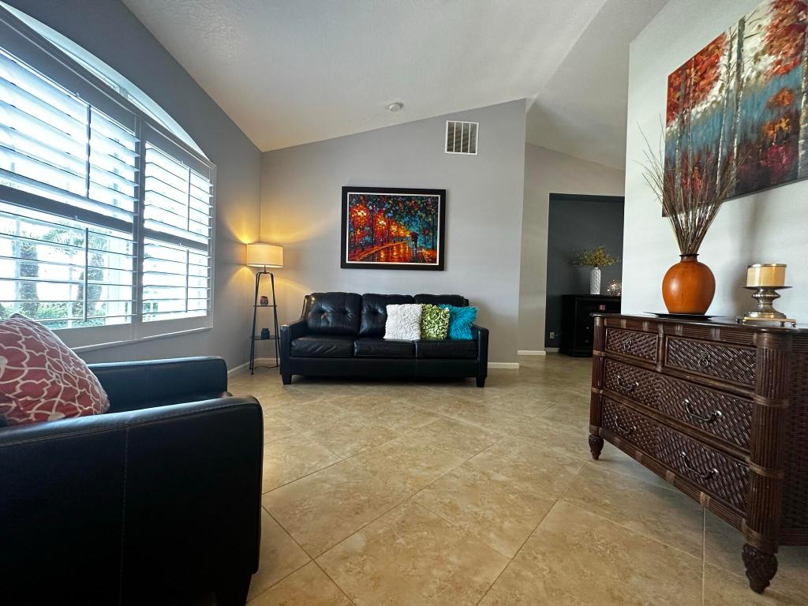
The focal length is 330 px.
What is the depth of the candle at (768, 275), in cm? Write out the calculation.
Edge pixels: (746, 275), (785, 275)
Physical size ~ 14.4 cm
Size in the image = 785 - 746 = 39 px
Depth = focal length * physical size / size in the image = 330 * 14.4 / 39 = 121.8 cm
